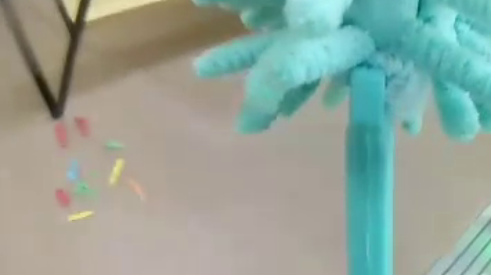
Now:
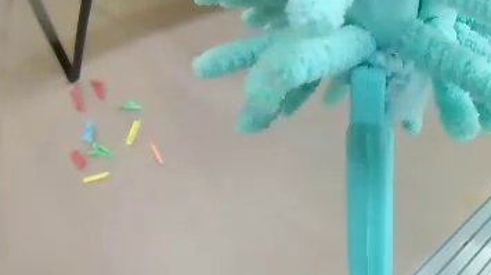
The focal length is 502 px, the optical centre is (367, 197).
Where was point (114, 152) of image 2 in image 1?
[97, 191]
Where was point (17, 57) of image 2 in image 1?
[0, 90]
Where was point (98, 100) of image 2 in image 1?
[82, 137]
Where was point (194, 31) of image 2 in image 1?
[176, 68]
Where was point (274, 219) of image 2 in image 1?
[255, 258]
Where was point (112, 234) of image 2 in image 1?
[96, 273]
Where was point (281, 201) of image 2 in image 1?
[262, 241]
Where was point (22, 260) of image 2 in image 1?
out of view
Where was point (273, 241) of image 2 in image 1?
out of view
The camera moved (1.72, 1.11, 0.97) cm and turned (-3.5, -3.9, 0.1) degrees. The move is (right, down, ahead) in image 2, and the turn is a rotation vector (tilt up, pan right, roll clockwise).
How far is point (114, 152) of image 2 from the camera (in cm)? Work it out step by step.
Same point in image 1: (97, 191)
Lens distortion: too large to triangulate
Depth by eye ≈ 48.4 cm
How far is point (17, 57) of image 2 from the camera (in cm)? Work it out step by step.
Same point in image 1: (0, 90)
Lens distortion: too large to triangulate
Depth by eye ≈ 44.3 cm
